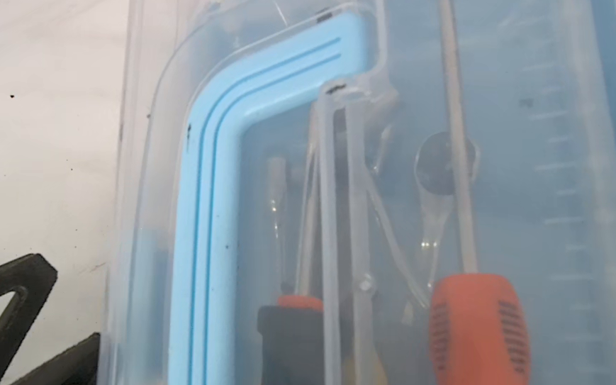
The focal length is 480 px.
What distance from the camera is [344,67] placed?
12.4 cm

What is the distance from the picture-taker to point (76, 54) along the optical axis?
334mm

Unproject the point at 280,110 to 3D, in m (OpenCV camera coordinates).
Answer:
(-0.009, -0.020, 0.129)

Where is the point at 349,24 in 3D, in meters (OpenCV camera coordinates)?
(0.009, -0.039, 0.126)

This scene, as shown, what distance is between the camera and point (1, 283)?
0.524 feet

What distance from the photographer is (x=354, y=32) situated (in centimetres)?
12.5

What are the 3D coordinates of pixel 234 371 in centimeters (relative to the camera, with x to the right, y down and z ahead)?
(-1.9, 4.2, 11.5)

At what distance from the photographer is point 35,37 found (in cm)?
35.4

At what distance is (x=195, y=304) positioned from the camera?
0.385ft

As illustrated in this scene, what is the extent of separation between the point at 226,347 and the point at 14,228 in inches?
10.57

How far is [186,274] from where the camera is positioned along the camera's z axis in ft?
0.395

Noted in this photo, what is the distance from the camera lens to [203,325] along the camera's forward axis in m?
0.116

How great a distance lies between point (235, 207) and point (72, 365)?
64 mm

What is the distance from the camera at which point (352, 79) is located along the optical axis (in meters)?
0.124
